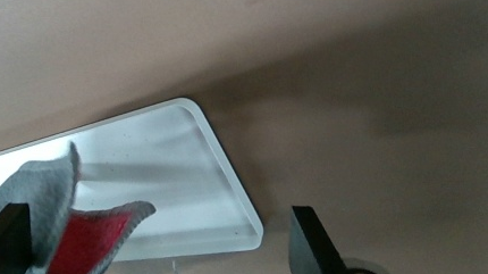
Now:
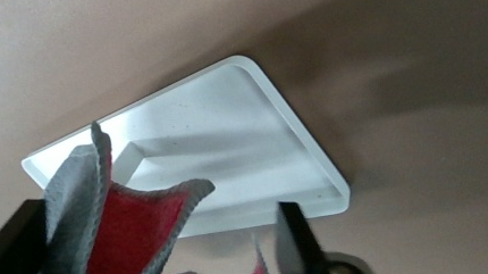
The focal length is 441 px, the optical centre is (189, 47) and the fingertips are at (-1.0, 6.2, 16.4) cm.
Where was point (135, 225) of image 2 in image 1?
[72, 240]
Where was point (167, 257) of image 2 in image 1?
[104, 270]
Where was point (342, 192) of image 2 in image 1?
[257, 231]
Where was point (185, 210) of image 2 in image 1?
[128, 227]
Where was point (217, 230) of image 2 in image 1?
[139, 257]
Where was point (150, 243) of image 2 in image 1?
[87, 257]
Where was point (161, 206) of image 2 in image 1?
[102, 223]
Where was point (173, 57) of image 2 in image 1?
[125, 91]
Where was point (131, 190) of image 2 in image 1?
[71, 208]
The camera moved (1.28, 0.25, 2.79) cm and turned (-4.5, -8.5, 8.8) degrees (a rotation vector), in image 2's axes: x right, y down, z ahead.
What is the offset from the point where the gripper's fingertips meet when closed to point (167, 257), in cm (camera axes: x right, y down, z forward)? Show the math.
Same point in image 1: (104, 270)
Lens distortion: small
Without the rotation = (104, 270) rotated by (4.5, 8.5, -8.8) degrees = (203, 231)
Shift in x = 203 − 167 = 36 px
Pixels from centre = 203 − 189 = 14 px
Depth = (focal length × move right − pixels from centre × move ahead) / shift = (441 × 1.28 − 14 × 2.79) / 36 = (564.48 − 39.06) / 36 = 525.42 / 36 = 14.6 cm
Right of the camera = (x − centre x) × depth / focal length = (167 − 189) × 14.6 / 441 = -0.7 cm
Down from the camera = (y − centre y) × depth / focal length = (257 − 47) × 14.6 / 441 = 7.0 cm
Offset = (right, down, depth) − fingertips = (-0.7, 7.0, 14.6) − (-1.0, 6.2, 16.4) = (0.3, 0.8, -1.8) cm
Would the fingertips close on that exact spot? yes
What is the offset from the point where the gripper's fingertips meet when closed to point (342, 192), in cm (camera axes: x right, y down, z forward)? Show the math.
Same point in image 1: (257, 231)
Lens distortion: small
Without the rotation = (257, 231) rotated by (4.5, 8.5, -8.8) degrees = (348, 180)
Shift in y = 180 − 192 = -12 px
Pixels from centre = 180 − 47 = 133 px
Depth = (focal length × move down − pixels from centre × move ahead) / shift = (441 × 0.25 − 133 × 2.79) / (-12) = (110.25 − 371.07) / (-12) = -260.82 / (-12) = 21.7 cm
Right of the camera = (x − centre x) × depth / focal length = (342 − 189) × 21.7 / 441 = 7.5 cm
Down from the camera = (y − centre y) × depth / focal length = (192 − 47) × 21.7 / 441 = 7.1 cm
Offset = (right, down, depth) − fingertips = (7.5, 7.1, 21.7) − (-1.0, 6.2, 16.4) = (8.5, 0.9, 5.3) cm
Would the fingertips close on that exact spot? no
